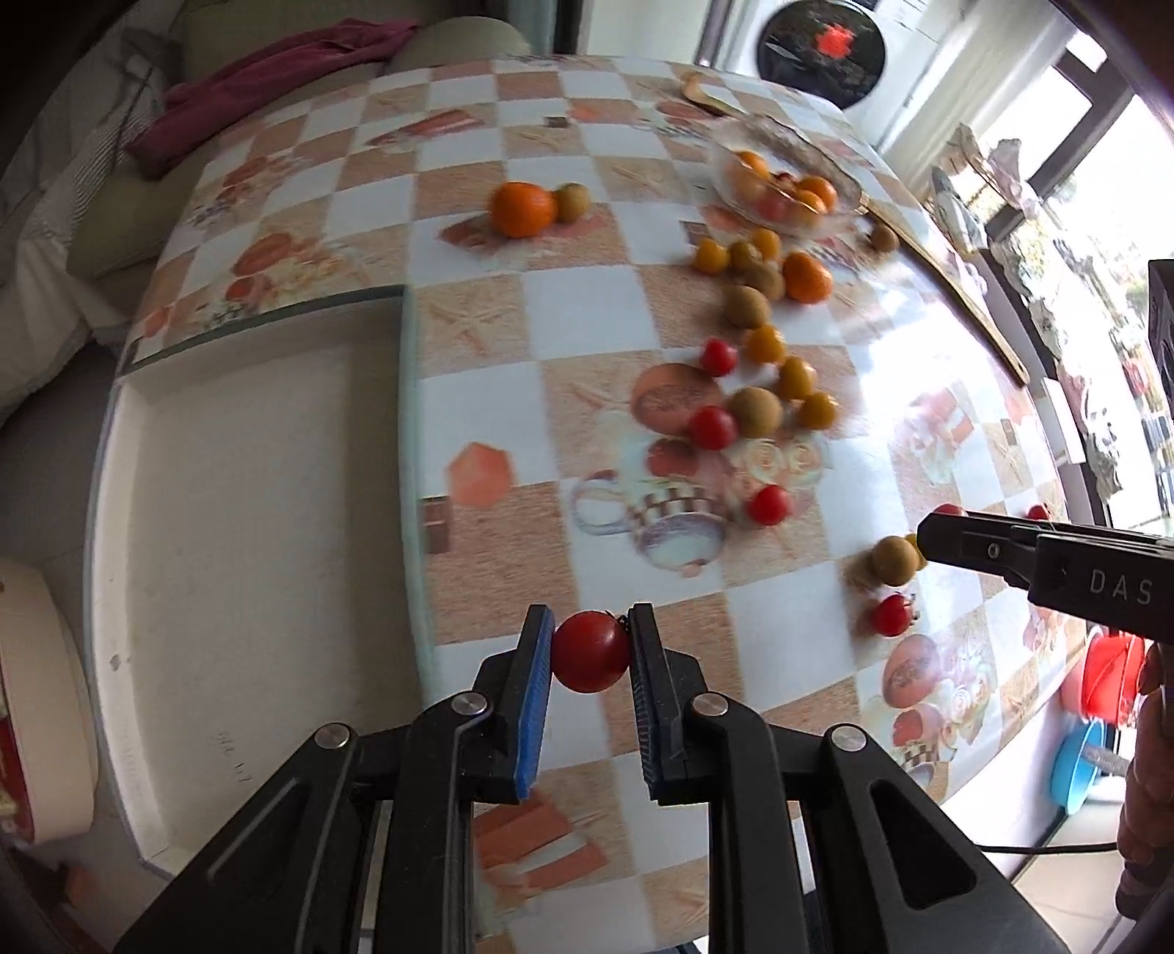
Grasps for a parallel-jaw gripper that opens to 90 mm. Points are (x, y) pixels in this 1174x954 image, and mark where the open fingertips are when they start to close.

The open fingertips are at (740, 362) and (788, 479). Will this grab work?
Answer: No

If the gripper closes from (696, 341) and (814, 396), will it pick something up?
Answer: No

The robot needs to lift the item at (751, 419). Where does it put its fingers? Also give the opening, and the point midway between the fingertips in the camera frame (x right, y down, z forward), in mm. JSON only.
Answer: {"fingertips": [[663, 396], [794, 451]], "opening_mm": 75, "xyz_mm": [70, -38, 218]}

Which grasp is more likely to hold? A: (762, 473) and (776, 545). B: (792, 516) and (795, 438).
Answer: A

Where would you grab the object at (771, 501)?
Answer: [[745, 471], [782, 545]]

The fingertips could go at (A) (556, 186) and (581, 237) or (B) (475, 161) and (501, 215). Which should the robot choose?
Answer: A

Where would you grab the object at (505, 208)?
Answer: [[473, 225], [605, 216]]

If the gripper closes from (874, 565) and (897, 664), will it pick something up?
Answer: No

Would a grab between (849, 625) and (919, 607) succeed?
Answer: Yes

